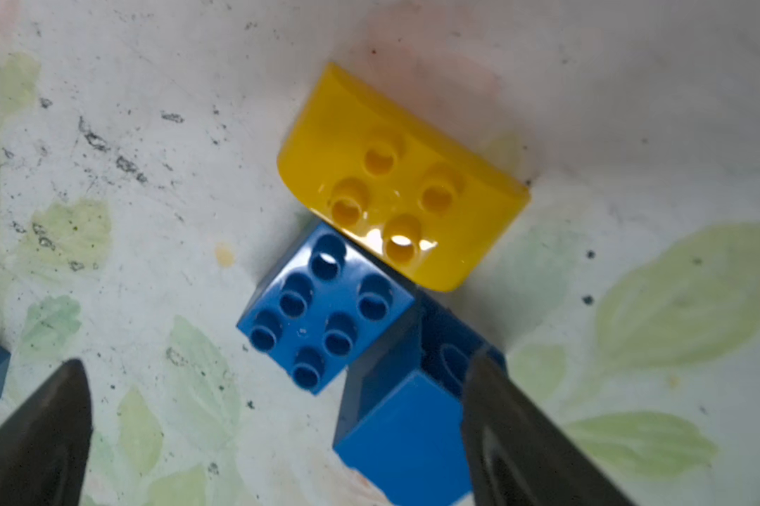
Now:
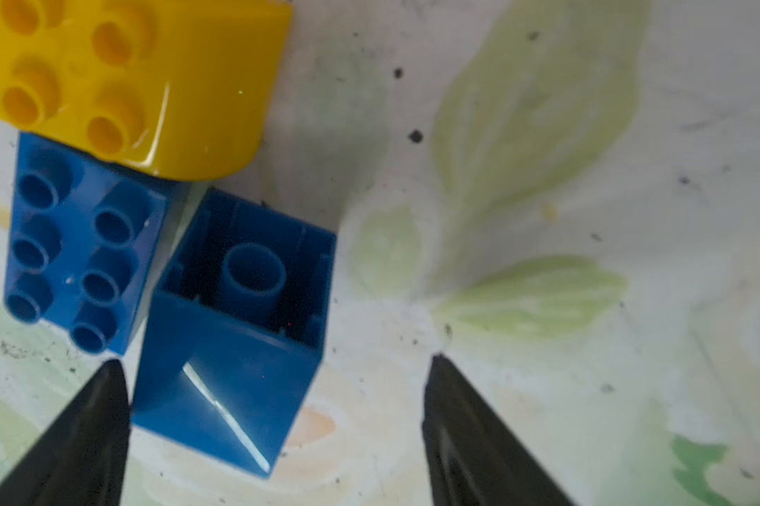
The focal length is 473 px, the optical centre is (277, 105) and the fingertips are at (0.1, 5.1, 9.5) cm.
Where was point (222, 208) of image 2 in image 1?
[429, 310]
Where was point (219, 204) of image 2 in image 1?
[428, 306]
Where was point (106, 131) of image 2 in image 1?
[404, 249]
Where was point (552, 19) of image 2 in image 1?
[713, 254]
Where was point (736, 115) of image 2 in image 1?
out of view
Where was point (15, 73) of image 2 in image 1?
[340, 186]
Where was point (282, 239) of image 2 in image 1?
[476, 346]
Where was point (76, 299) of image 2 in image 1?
[299, 345]
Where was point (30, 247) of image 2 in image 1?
[297, 301]
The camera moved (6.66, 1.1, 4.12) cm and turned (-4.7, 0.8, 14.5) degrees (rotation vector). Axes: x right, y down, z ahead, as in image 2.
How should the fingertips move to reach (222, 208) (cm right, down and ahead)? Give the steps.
In image 1: (429, 310)
Lens distortion: small
Without the rotation = (429, 310) rotated by (4.7, -0.8, -14.5) degrees = (458, 223)
Shift in x = 458 - 222 = 236 px
Pixels from centre = 458 - 277 = 181 px
Depth = (focal length * move right - pixels from centre * move ahead) / shift = (473 * 6.66 - 181 * 4.12) / 236 = (3150.18 - 745.72) / 236 = 2404.46 / 236 = 10.2 cm
Right of the camera = (x - centre x) * depth / focal length = (222 - 277) * 10.2 / 473 = -1.2 cm
Down from the camera = (y - centre y) * depth / focal length = (208 - 105) * 10.2 / 473 = 2.2 cm
From the fingertips = (right, down, depth) - fingertips = (-1.2, 2.2, 10.2) - (0.1, 5.1, 9.5) = (-1.3, -2.9, 0.7) cm
Would closing now pinch that exact spot? no
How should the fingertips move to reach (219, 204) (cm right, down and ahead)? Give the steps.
In image 1: (428, 306)
Lens distortion: small
Without the rotation = (428, 306) rotated by (4.7, -0.8, -14.5) degrees = (456, 220)
Shift in x = 456 - 219 = 237 px
Pixels from centre = 456 - 277 = 179 px
Depth = (focal length * move right - pixels from centre * move ahead) / shift = (473 * 6.66 - 179 * 4.12) / 237 = (3150.18 - 737.48) / 237 = 2412.7 / 237 = 10.2 cm
Right of the camera = (x - centre x) * depth / focal length = (219 - 277) * 10.2 / 473 = -1.3 cm
Down from the camera = (y - centre y) * depth / focal length = (204 - 105) * 10.2 / 473 = 2.1 cm
From the fingertips = (right, down, depth) - fingertips = (-1.3, 2.1, 10.2) - (0.1, 5.1, 9.5) = (-1.4, -3.0, 0.7) cm
Would closing now pinch that exact spot? no
